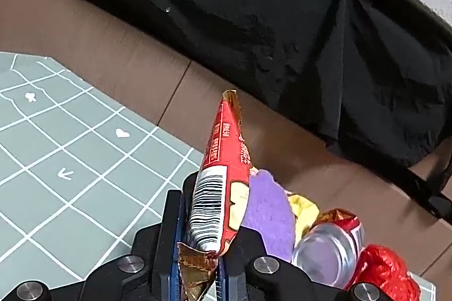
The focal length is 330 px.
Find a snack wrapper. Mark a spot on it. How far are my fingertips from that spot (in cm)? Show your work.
Where the fingertips would meet: pixel (196, 199), depth ≈ 13.1 cm
Snack wrapper: pixel (220, 195), depth ≈ 9.7 cm
Ahead = object depth - fingertip depth = 9.7 - 13.1 = -3.4 cm
Right of the fingertips ≈ 0.7 cm
Down from the fingertips ≈ -1.0 cm
Distance = √(ahead² + right² + down²) = √((-3.4)² + 0.7² + (-1.0)²) = 3.6 cm
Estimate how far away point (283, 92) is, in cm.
33.8
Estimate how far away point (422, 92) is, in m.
0.30
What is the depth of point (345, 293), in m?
0.07
